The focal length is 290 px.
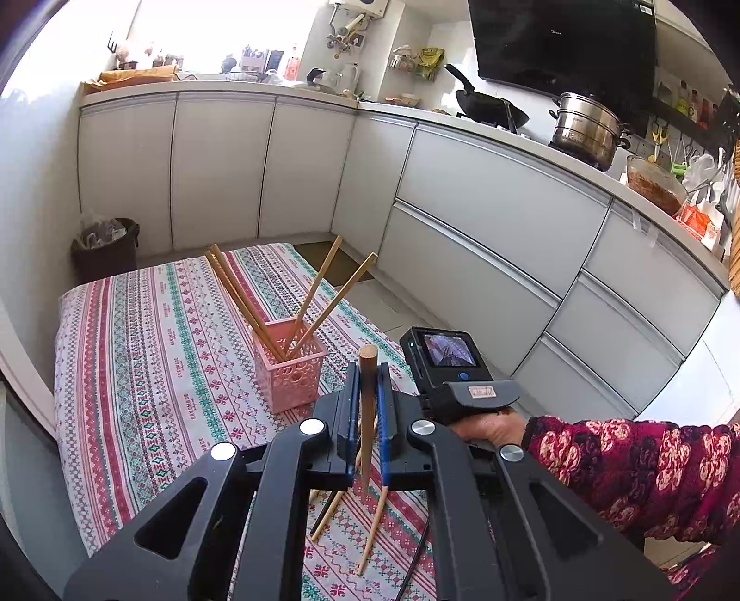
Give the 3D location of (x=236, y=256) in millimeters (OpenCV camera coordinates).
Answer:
(-316, -110, 618)

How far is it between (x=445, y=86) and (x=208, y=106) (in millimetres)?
1268

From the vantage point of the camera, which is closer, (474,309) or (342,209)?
(474,309)

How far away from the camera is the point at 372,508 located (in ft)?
0.886

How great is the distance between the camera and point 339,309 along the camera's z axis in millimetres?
570

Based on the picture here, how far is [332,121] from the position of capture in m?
1.077

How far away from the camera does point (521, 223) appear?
71.9cm

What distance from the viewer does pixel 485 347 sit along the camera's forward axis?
0.908m

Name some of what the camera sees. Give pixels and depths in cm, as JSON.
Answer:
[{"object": "stick", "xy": [369, 402], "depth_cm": 12.0}, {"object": "basket", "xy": [289, 364], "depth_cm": 29.9}]

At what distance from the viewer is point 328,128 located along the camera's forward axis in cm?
108.6

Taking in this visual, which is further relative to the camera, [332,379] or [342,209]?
[342,209]

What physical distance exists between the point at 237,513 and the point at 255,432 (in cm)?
31.1

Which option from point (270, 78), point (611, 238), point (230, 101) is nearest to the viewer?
point (611, 238)

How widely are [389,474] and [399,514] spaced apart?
0.958 ft

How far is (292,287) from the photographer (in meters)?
0.587

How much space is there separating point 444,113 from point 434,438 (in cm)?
147.5

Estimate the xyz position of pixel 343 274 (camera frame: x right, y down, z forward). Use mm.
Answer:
(-120, -130, 1298)

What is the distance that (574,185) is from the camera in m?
0.562
